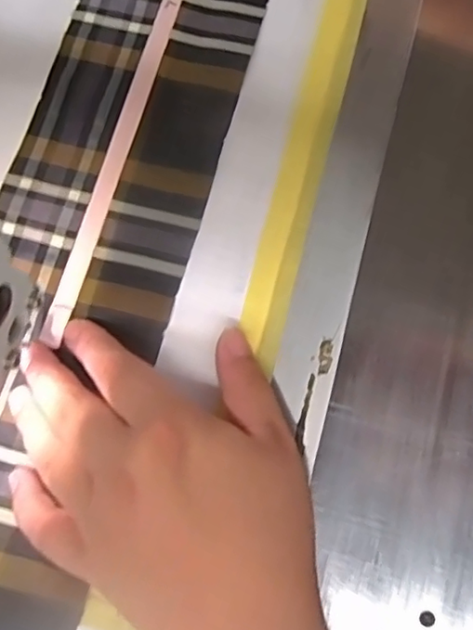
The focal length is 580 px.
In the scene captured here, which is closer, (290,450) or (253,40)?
(290,450)

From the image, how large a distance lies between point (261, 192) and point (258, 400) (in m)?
0.115

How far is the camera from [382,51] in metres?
0.324

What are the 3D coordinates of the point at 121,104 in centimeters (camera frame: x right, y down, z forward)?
(-6.8, -12.5, 33.0)

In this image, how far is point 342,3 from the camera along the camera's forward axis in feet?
1.075

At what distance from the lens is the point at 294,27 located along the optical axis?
32.5 centimetres

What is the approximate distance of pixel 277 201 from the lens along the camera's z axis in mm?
317

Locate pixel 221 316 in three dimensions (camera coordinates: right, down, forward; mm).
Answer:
(-7, -1, 312)

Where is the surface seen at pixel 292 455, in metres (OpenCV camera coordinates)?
(0.026, 0.063, 0.276)

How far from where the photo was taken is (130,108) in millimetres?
329

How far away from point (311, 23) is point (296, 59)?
0.086ft

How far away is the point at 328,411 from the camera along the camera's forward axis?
0.995 feet

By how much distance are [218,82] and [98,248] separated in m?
0.120

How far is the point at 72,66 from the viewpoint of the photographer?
33.6 cm

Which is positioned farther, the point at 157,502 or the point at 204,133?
the point at 204,133

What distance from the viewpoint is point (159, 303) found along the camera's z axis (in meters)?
0.317

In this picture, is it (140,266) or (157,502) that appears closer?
(157,502)

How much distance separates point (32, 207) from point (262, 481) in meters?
0.193

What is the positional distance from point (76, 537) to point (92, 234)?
0.492ft

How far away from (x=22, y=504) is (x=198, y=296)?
12.7 centimetres

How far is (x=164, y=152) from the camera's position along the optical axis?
0.325 m
